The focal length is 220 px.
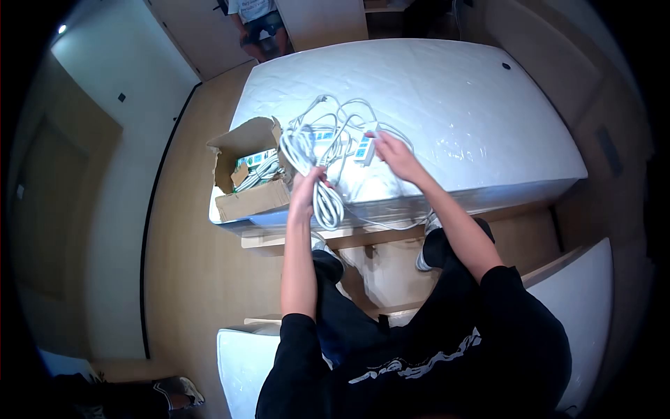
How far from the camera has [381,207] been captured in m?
0.724

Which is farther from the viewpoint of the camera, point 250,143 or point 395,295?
point 395,295

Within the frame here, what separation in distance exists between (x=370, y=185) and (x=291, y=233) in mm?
382

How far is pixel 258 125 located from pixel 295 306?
0.718 meters

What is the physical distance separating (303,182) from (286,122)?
556mm

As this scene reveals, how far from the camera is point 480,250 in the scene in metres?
0.313

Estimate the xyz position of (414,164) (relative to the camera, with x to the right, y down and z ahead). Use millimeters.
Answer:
(149, -81, 371)

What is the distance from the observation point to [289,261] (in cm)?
39.5

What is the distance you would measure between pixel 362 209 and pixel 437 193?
38.5 centimetres

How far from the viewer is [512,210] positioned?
23.94 inches

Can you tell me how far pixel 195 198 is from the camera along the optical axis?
1.381 meters

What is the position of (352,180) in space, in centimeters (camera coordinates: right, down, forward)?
(6.2, -9.3, 71.9)

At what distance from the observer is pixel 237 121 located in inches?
38.25

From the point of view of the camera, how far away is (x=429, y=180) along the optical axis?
1.198 ft

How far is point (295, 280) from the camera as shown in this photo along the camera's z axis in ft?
1.267

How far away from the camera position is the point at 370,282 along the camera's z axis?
3.296ft

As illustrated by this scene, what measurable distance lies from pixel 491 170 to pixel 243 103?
1224 mm

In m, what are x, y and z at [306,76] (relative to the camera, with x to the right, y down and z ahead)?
(-0.137, -0.675, 0.945)

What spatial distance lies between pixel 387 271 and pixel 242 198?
76.1 cm
